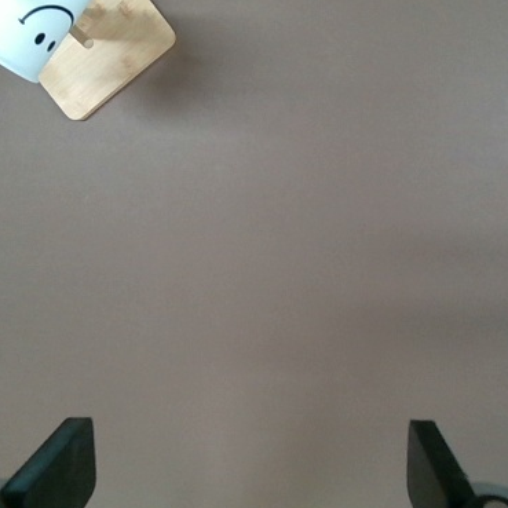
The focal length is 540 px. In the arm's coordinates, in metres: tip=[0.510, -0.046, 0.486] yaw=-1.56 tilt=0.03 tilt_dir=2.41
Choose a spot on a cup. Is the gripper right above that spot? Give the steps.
Cup: at (15, 14)
Spot straight below the gripper: (285, 252)
Gap right in the picture: about -0.167 m
Gap up in the picture: about 0.197 m
Picture right, in the arm's axes = (cos(yaw), sin(yaw)) = (cos(-1.56), sin(-1.56)) = (0.011, -1.000)
Picture up, in the arm's axes = (-sin(yaw), cos(yaw)) = (1.000, 0.011)
Move = gap right * picture right + gap up * picture up = -0.167 * (0.011, -1.000) + 0.197 * (1.000, 0.011) = (0.195, 0.169) m
Goal = tip + move = (0.510, -0.046) + (0.195, 0.169) = (0.705, 0.123) m
Length of the move = sqrt(0.195^2 + 0.169^2) = 0.258 m
Lined up (within 0.02 m)? 0.258 >= 0.02, so no
